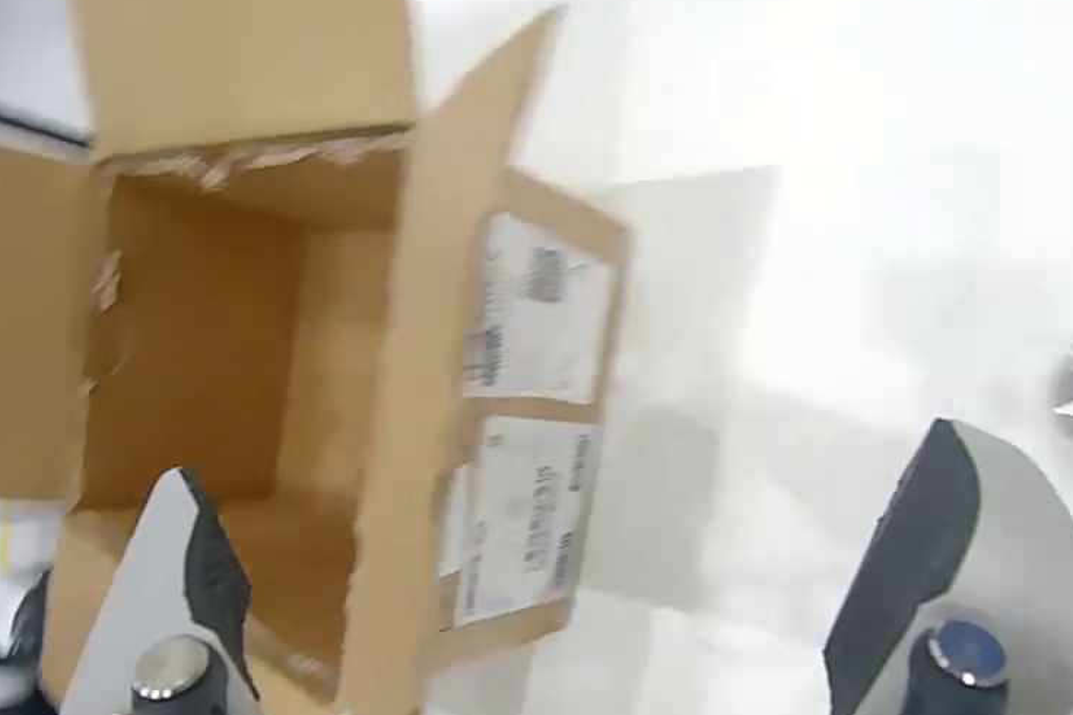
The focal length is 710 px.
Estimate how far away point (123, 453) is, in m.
0.486
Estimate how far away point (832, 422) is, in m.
0.331
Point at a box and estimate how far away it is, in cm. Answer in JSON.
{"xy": [314, 294], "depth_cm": 54.6}
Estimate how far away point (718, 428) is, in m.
0.365
